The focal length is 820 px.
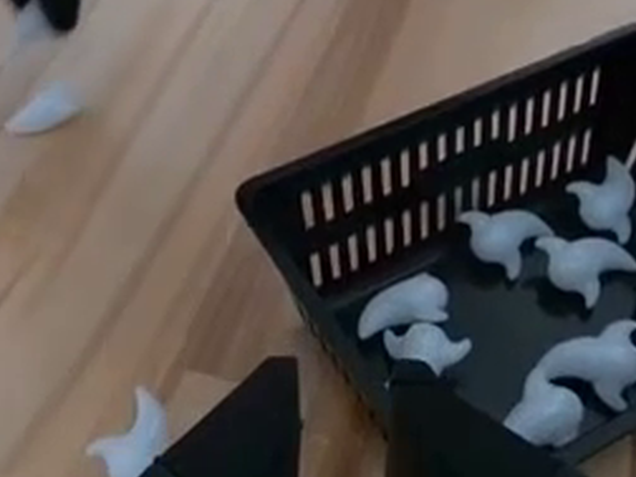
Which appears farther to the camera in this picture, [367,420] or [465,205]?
[465,205]

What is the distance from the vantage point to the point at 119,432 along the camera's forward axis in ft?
0.790

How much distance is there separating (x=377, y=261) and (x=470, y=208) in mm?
38

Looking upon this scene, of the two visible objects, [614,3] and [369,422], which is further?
[614,3]

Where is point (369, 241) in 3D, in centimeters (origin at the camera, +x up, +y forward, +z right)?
(-0.1, 27.1, 1.7)

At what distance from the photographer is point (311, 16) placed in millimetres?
383

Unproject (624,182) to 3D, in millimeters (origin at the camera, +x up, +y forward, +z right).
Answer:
(19, 292, 107)

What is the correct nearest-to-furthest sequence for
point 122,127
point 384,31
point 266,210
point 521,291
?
1. point 266,210
2. point 521,291
3. point 122,127
4. point 384,31

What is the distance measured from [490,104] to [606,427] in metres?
0.114

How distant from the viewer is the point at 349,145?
244 mm

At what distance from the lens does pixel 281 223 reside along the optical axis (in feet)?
0.789

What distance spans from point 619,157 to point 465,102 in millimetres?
76

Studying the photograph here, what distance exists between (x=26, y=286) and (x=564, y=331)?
181mm

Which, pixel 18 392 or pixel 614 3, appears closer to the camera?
pixel 18 392

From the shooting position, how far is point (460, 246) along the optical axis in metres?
0.285

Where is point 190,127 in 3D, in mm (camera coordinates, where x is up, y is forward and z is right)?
(45, 334, -52)

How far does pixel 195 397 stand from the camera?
0.817 ft

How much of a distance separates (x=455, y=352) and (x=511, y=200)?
68 mm

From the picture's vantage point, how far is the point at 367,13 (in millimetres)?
383

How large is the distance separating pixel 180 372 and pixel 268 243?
6.2 cm

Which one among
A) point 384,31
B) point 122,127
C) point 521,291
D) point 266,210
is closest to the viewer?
point 266,210

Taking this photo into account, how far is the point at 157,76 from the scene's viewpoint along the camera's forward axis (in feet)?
1.174

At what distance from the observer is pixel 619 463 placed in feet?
0.765
